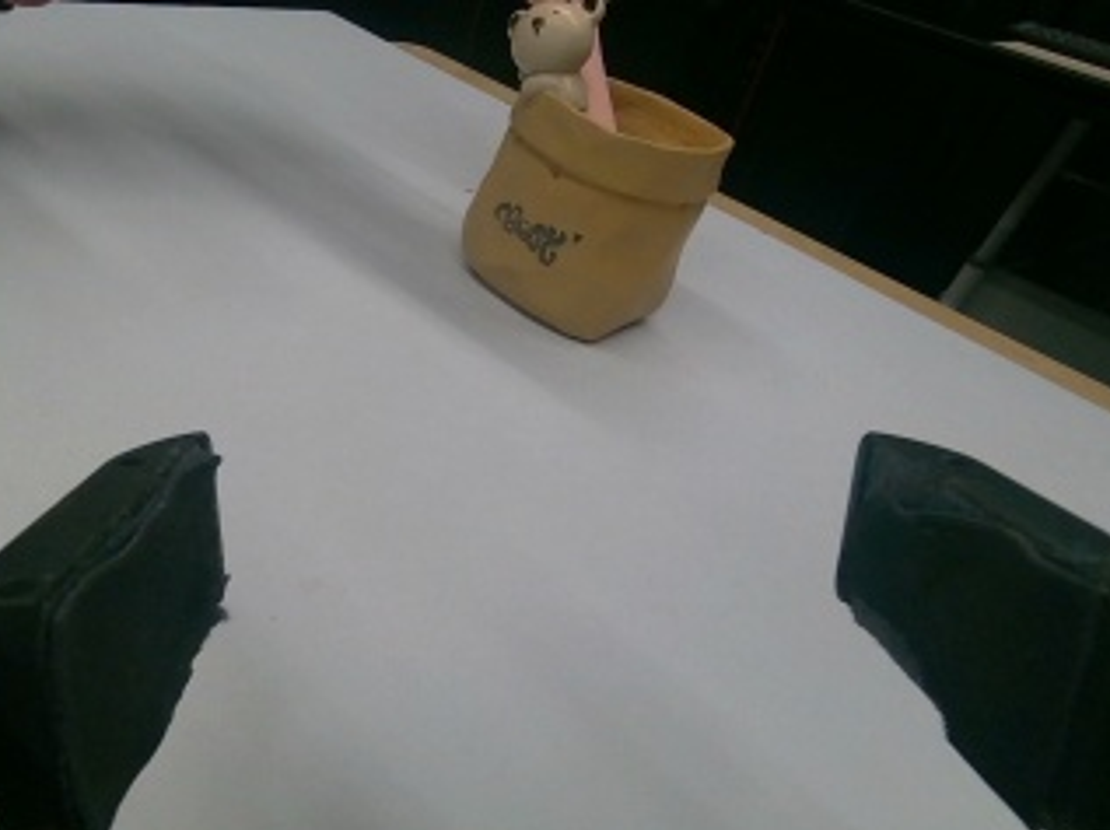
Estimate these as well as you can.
Would the cup make it through a 4.3 cm-wide passage? Return JSON. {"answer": false}
Please tell me the depth of the cup as seen from the camera. Measure in cm. Roughly is fine. Return JSON. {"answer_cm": 26}
